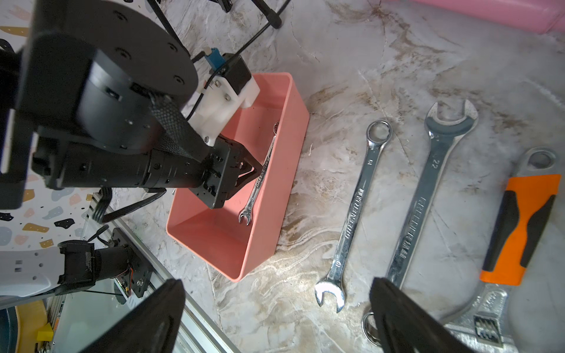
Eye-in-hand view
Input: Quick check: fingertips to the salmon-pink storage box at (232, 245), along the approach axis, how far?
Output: 17.0 cm.
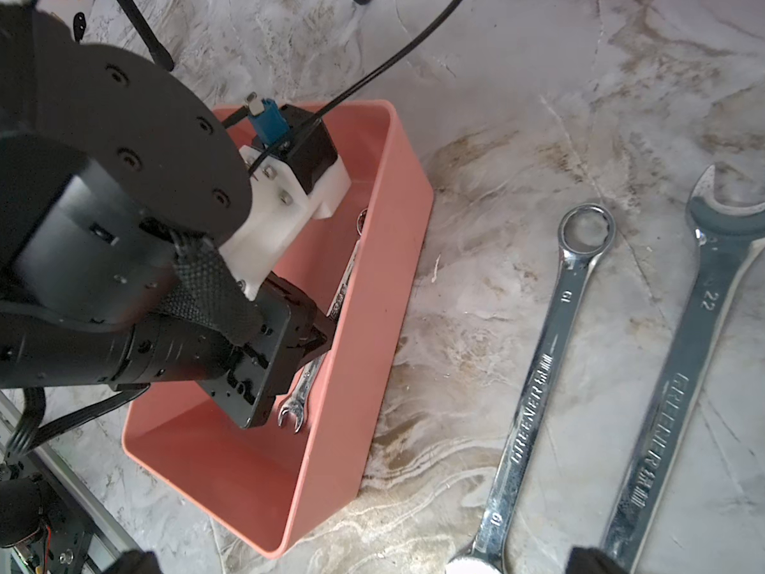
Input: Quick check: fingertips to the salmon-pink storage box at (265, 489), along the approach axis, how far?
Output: 15.6 cm.
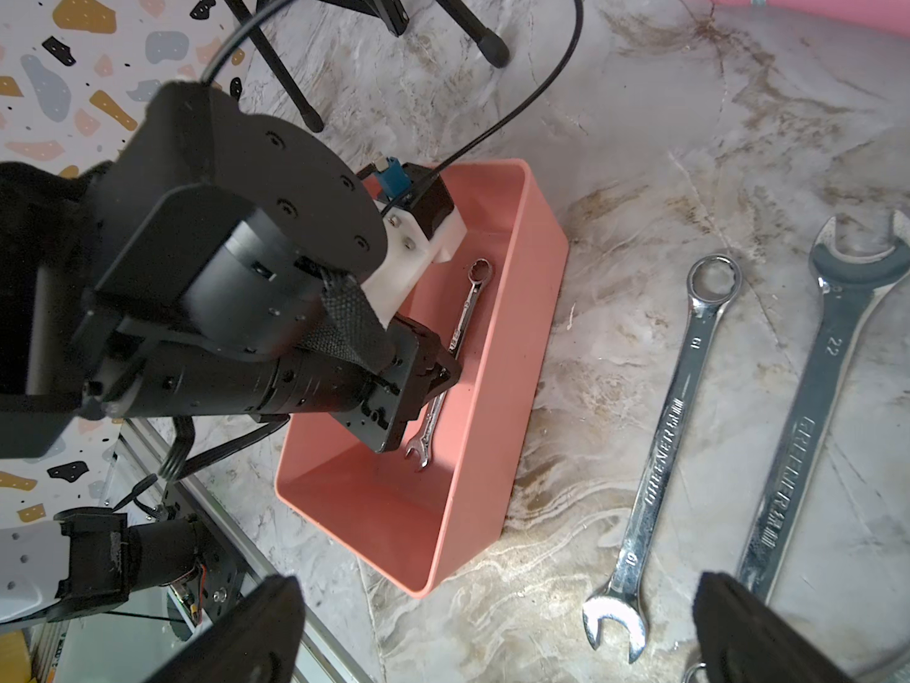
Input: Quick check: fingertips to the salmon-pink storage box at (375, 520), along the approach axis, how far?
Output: 15.9 cm.
